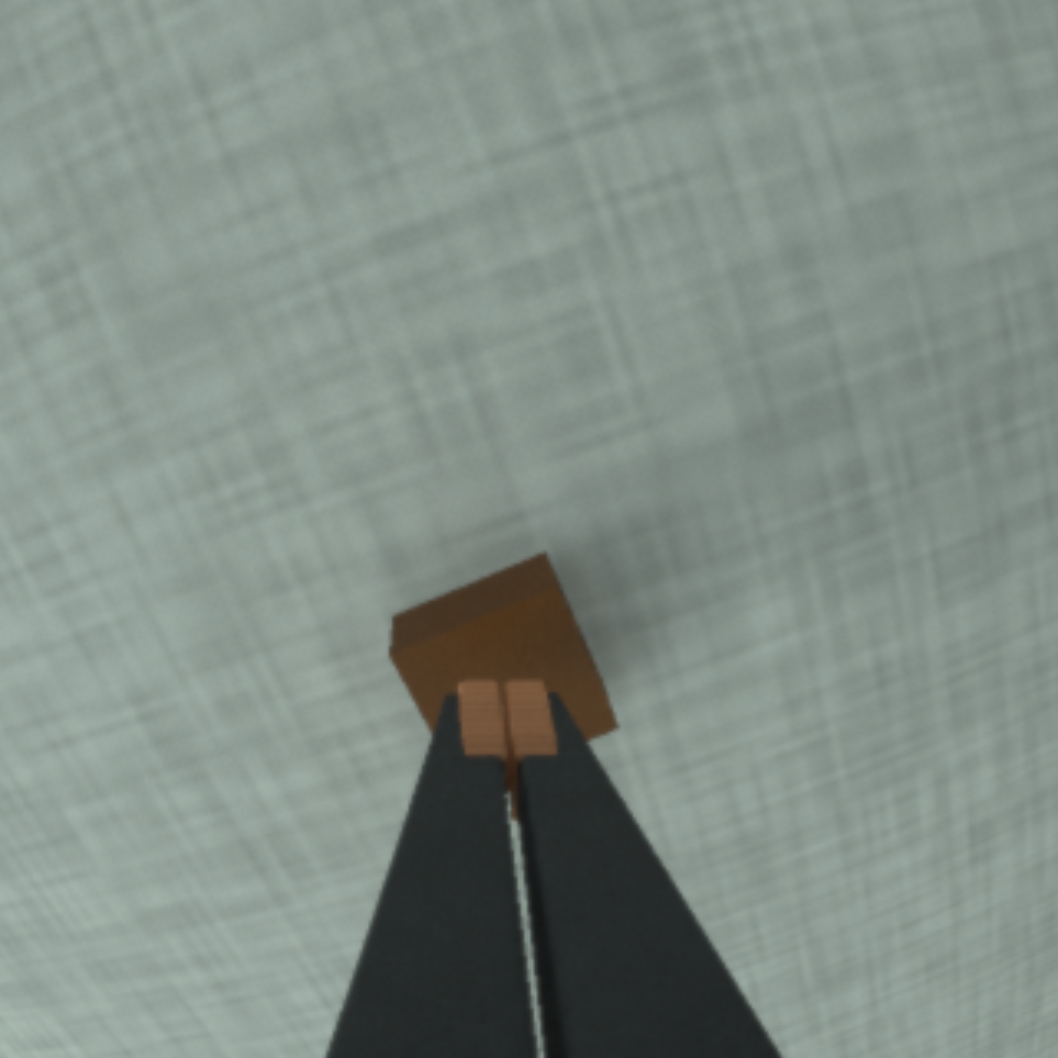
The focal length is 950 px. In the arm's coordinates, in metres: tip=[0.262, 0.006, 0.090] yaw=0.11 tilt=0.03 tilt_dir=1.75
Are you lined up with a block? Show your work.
Block: pixel (502, 644)
Where the gripper would land: (495, 673)
Gap right in the picture ≈ 0.002 m
Gap up in the picture ≈ 0.005 m
Picture right, in the arm's axes = (cos(yaw), sin(yaw)) = (cos(0.11), sin(0.11)) = (0.994, 0.110)
Picture up, in the arm's axes = (-sin(yaw), cos(yaw)) = (-0.110, 0.994)
Move = gap right × picture right + gap up × picture up = 0.002 × (0.994, 0.110) + 0.005 × (-0.110, 0.994) = (0.001, 0.005) m
New position = tip + move = (0.262, 0.006) + (0.001, 0.005) = (0.263, 0.011) m
Distance to move = √(0.001² + 0.005²) = 0.005 m
Lined up (within 0.02 m)? 0.005 < 0.02, so yes
